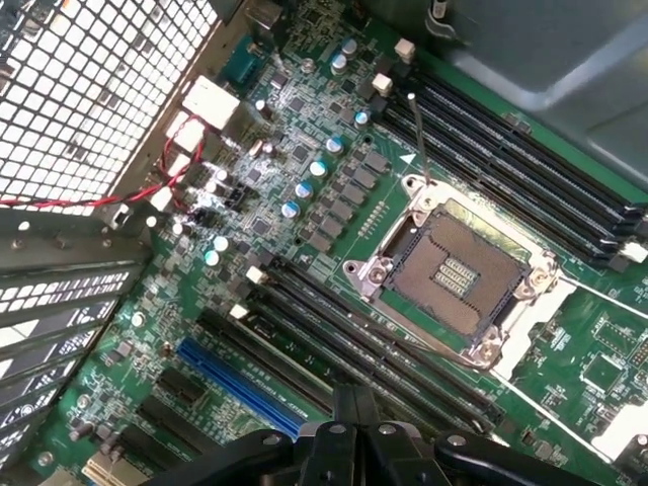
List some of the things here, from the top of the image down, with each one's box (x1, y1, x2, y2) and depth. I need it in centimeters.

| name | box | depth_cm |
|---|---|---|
| green motherboard | [28, 0, 648, 486] | 21.8 |
| blue-topped capacitor | [330, 54, 348, 75] | 20.8 |
| black PCIe slot | [418, 71, 634, 216] | 20.3 |
| black PCIe slot | [418, 89, 637, 236] | 20.4 |
| black RAM slot | [392, 105, 616, 247] | 20.2 |
| blue-topped capacitor | [354, 111, 370, 129] | 20.7 |
| black PCIe slot | [381, 112, 612, 266] | 20.3 |
| blue-topped capacitor | [326, 136, 344, 155] | 20.8 |
| blue-topped capacitor | [309, 158, 328, 177] | 20.9 |
| blue-topped capacitor | [295, 181, 314, 198] | 21.0 |
| blue-topped capacitor | [281, 200, 301, 219] | 21.0 |
| black PCIe slot | [250, 301, 446, 437] | 21.4 |
| black PCIe slot | [197, 310, 333, 415] | 21.3 |
| blue PCIe slot | [176, 338, 304, 439] | 21.4 |
| black RAM slot | [156, 368, 206, 405] | 21.8 |
| black RAM slot | [137, 396, 221, 454] | 22.2 |
| black RAM slot | [117, 424, 184, 471] | 21.7 |

